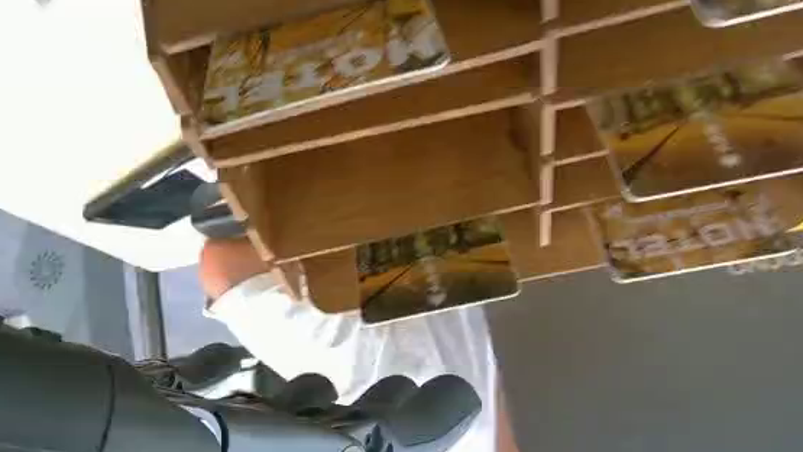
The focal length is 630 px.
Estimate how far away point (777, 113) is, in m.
0.170
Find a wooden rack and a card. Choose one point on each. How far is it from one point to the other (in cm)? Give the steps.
Wooden rack: at (391, 176), depth: about 24.5 cm
Card: at (324, 55), depth: about 14.2 cm
Offset in the image plane: about 3.4 cm
Depth offset = 24.5 - 14.2 = 10.3 cm
Straight-line distance = sqrt(offset in the image plane^2 + depth offset^2) = sqrt(3.4^2 + 10.3^2) = 10.8 cm
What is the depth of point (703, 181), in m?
0.165
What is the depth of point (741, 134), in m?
0.169
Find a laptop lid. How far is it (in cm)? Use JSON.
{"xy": [708, 373], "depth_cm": 36.3}
